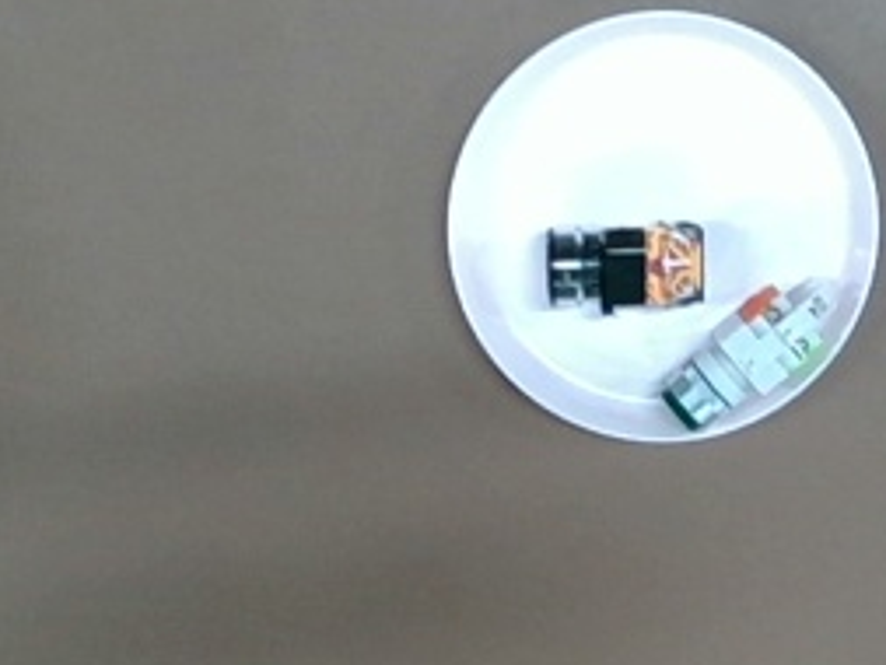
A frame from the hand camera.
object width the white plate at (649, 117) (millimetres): 184
